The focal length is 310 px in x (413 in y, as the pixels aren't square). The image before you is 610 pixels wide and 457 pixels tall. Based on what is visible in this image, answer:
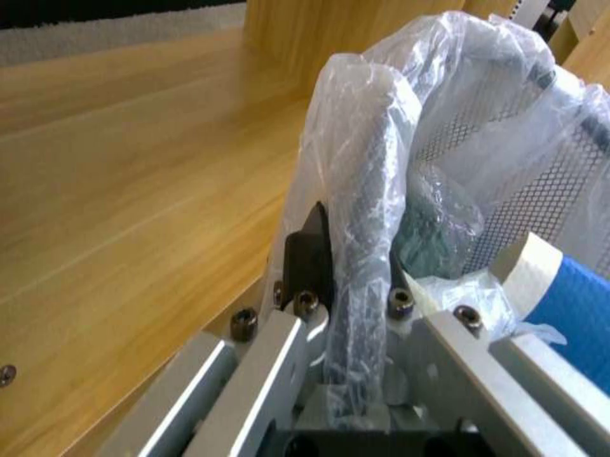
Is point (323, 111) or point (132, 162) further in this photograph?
point (132, 162)

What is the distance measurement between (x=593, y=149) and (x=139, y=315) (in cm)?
36.2

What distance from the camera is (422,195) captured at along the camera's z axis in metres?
0.198

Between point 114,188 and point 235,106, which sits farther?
point 235,106

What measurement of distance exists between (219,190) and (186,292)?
0.419 ft

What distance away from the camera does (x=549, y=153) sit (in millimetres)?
176

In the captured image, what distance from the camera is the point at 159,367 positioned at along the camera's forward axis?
28.4 centimetres

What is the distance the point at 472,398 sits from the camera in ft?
0.233

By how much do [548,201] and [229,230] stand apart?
31.5 cm

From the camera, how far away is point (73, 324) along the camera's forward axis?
0.281 meters

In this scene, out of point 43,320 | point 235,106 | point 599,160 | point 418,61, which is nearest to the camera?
point 418,61

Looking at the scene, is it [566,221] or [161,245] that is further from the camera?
[161,245]

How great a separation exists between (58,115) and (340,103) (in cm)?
43.7

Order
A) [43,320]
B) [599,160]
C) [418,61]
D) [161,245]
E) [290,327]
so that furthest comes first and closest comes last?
[161,245] > [43,320] > [599,160] > [418,61] > [290,327]

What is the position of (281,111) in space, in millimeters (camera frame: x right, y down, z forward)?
(-40, -163, 563)

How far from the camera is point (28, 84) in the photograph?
16.24 inches

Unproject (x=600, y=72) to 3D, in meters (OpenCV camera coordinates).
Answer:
(0.859, -0.345, 0.885)

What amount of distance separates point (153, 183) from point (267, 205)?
0.483 feet

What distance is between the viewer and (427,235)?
20.2 cm

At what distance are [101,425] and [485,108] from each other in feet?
1.071

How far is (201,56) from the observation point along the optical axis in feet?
1.903

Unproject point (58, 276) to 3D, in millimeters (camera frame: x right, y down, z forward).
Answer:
(-240, 33, 299)

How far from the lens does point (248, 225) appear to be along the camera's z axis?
0.402 meters
